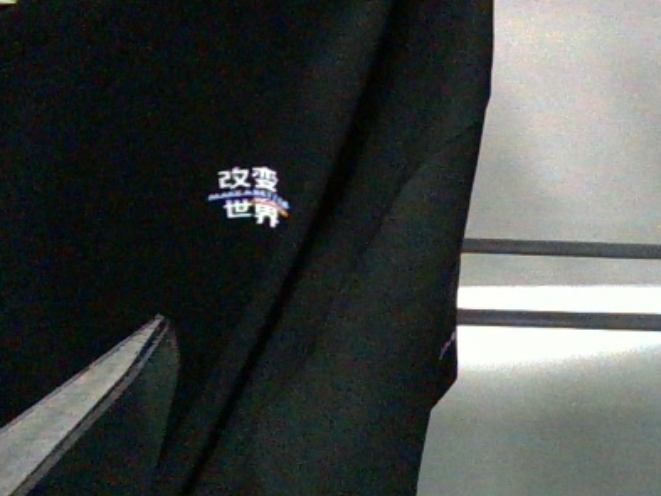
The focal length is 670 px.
The camera sees the spot at 71,52 at a depth of 25.2 cm.
The spot at 253,316 is at a depth of 32.8 cm.
The direct distance between the spot at 253,316 and the spot at 115,7 works out to 15.2 cm.
The depth of the spot at 332,93 is 28.7 cm.
In camera coordinates, the spot at 115,7 has a depth of 24.5 cm.
The spot at 389,187 has a depth from the camera of 30.6 cm.
Seen from the camera, the spot at 355,372 lies at a depth of 31.9 cm.
